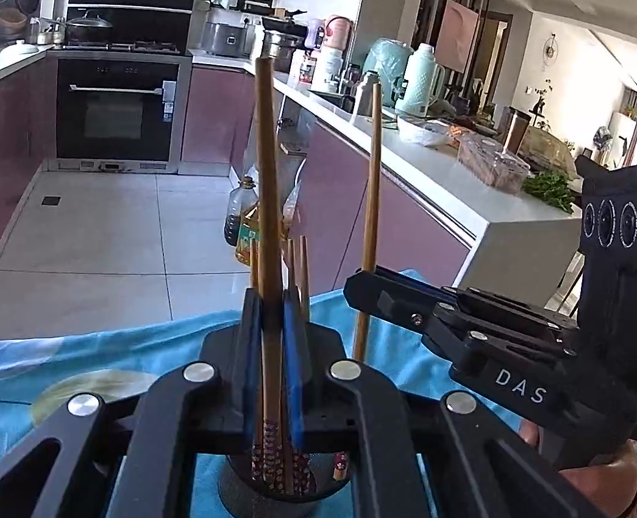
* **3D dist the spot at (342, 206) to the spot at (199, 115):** 145 centimetres
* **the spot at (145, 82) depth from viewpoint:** 188 centimetres
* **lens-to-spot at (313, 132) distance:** 137 centimetres
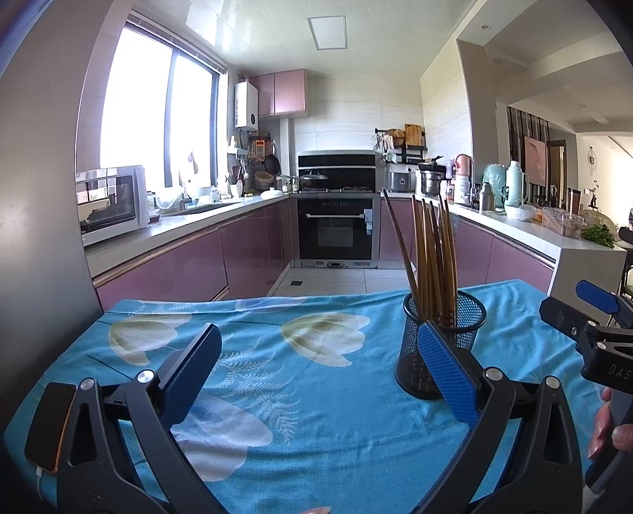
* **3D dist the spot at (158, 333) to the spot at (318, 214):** 224 centimetres
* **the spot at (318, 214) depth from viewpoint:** 248 centimetres
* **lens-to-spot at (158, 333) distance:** 32 centimetres
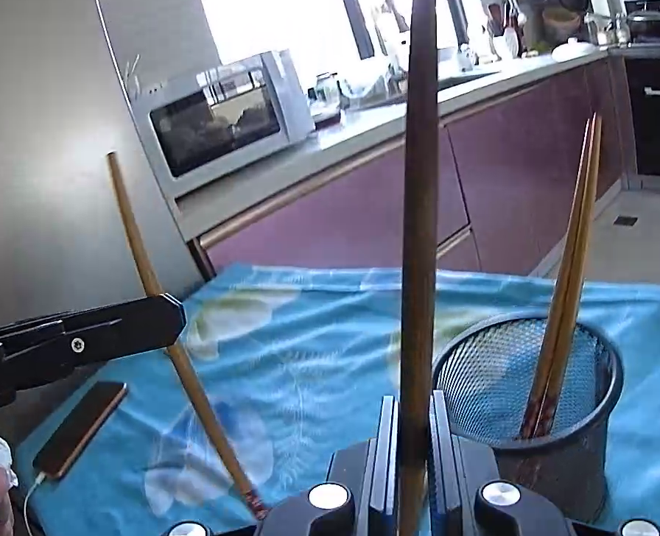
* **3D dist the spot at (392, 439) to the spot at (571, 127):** 197 centimetres
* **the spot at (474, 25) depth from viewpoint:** 213 centimetres
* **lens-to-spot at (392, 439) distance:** 10 centimetres
